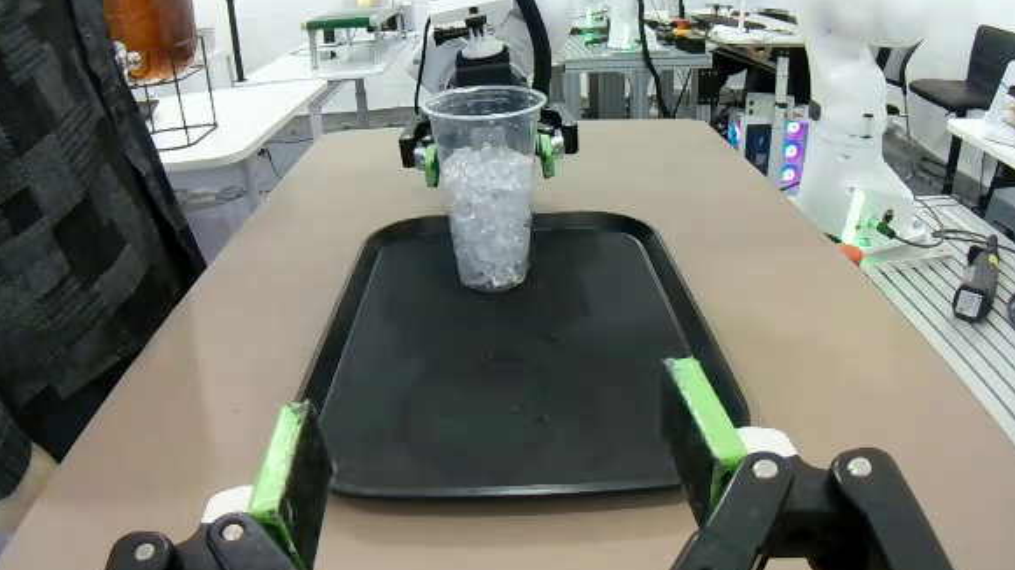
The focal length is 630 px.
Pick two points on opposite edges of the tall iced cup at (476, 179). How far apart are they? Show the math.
Real span ≈ 15.8 cm
Edge pixels: (466, 285), (486, 85)
Span in the image = √((486 − 466)² + (285 − 85)²) = 201 px
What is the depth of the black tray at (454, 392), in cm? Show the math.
Real span ≈ 26.5 cm
Edge pixels: (318, 361), (719, 350)
Span in the image = √((719 − 318)² + (361 − 350)²) = 401 px
Depth = focal length × real span ÷ span in the image = 630 × 26.5 ÷ 401 = 41.6 cm
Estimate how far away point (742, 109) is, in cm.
254.8
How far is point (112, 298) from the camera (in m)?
0.48
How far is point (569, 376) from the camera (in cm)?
39.3
